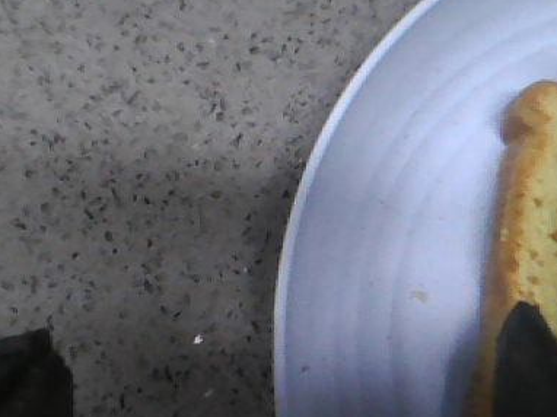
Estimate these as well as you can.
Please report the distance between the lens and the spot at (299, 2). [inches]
The distance between the lens and the spot at (299, 2) is 8.1 in.
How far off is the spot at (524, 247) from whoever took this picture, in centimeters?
The range from the camera to the spot at (524, 247) is 16.8 cm.
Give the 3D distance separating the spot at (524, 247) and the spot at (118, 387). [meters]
As the crow flies, the spot at (524, 247) to the spot at (118, 387) is 0.104 m.
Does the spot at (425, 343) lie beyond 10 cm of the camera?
yes
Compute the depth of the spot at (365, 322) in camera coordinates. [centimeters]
The estimated depth of the spot at (365, 322) from the camera is 17.4 cm.
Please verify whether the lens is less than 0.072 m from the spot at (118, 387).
no
